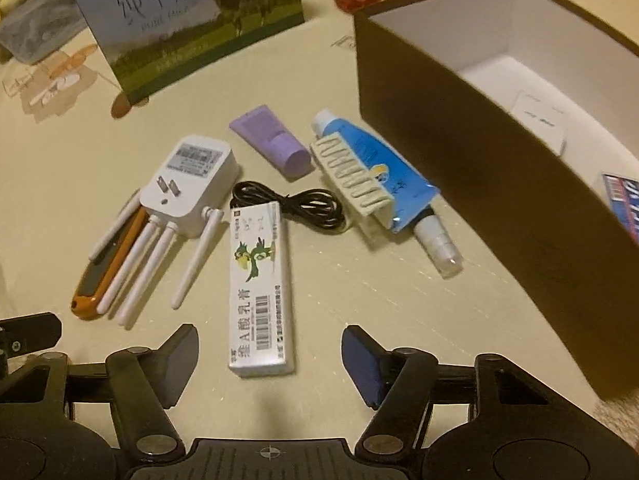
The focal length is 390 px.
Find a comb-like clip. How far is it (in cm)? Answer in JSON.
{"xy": [352, 177], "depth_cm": 27.4}
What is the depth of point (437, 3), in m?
0.29
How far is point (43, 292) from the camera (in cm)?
33.2
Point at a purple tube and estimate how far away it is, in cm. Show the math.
Position in the image: (271, 139)
Opposite edges: (262, 156), (287, 129)
Apparent span = √((287 - 262)² + (156 - 129)²) = 37 px
Real span ≈ 3.4 cm
Distance from the camera = focal length · real span / apparent span = 390 · 3.4 / 37 = 35.8 cm
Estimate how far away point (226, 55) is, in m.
0.47
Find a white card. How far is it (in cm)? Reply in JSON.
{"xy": [539, 120], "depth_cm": 27.2}
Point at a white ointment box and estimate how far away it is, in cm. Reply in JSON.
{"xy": [260, 281], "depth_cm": 26.3}
